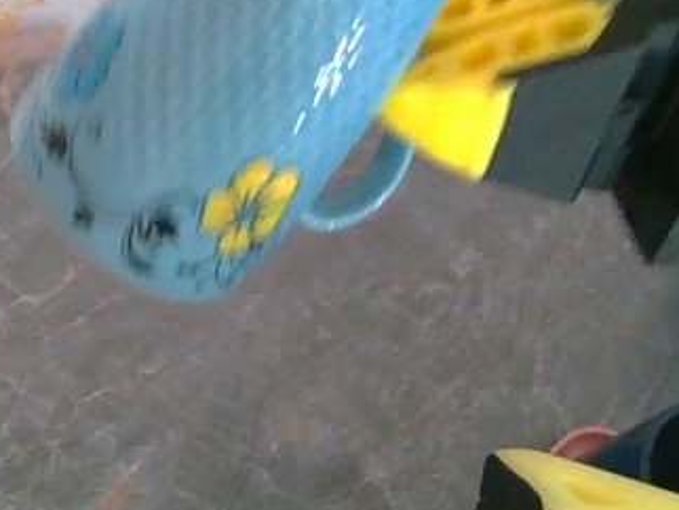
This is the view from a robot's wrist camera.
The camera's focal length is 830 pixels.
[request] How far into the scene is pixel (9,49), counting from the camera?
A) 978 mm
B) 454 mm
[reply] B)
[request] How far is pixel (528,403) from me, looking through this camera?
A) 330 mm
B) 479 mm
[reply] B)
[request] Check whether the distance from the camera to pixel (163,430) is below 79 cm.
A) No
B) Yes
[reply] B)
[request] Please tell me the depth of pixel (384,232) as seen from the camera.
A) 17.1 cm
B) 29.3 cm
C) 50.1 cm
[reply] C)
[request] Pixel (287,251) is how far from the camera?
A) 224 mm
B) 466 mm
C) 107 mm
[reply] B)
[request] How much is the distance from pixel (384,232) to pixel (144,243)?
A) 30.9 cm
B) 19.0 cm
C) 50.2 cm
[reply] A)
